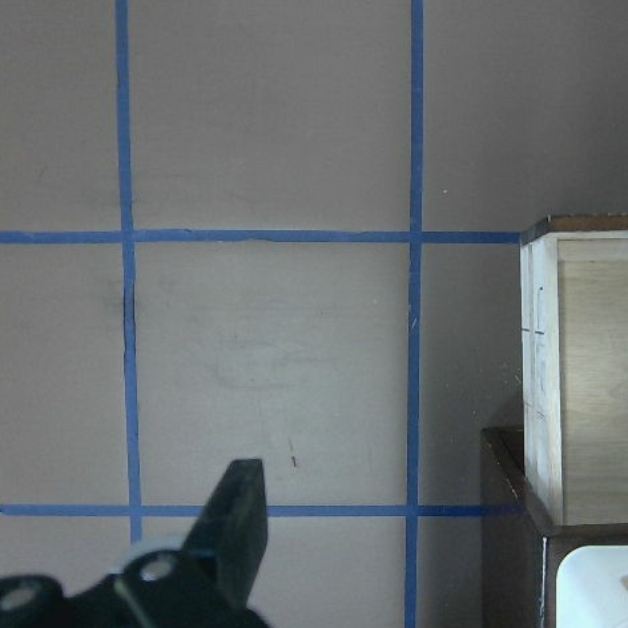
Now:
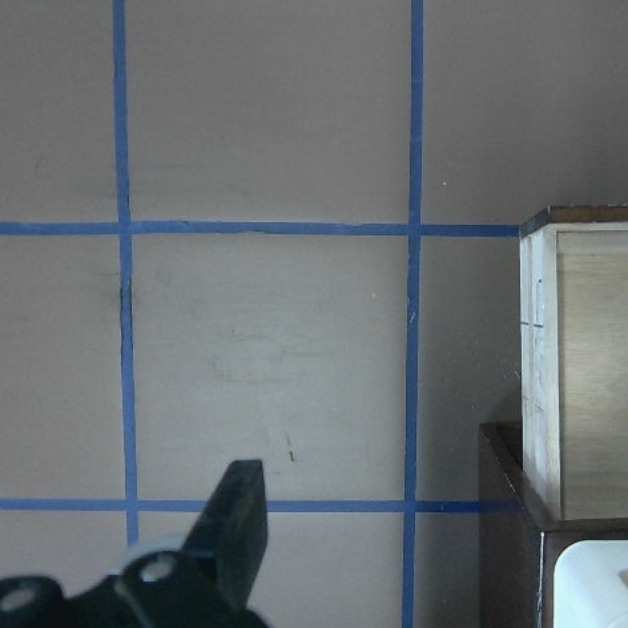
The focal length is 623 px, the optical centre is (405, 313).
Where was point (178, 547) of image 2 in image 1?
on the gripper
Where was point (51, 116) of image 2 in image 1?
[54, 125]
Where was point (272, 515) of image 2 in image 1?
[273, 519]
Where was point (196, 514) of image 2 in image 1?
[198, 516]
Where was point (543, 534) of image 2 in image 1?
[545, 539]
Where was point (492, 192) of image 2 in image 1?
[493, 198]
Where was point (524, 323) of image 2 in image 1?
[525, 330]
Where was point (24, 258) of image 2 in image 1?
[28, 266]
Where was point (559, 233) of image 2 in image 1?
[560, 241]
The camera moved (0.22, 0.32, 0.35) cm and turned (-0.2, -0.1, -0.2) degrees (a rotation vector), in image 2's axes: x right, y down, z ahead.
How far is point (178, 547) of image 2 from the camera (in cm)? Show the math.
In image 1: it moves with the camera, so can't triangulate
Estimated depth ≈ 10.9 cm
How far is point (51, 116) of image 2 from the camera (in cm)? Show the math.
In image 1: (54, 125)
Lens distortion: small
Without the rotation = (54, 125) rotated by (0.2, 0.1, 0.2) degrees = (56, 122)
Parallax in y = 122 - 116 = 6 px, too small to triangulate
Estimated depth ≈ 49.6 cm
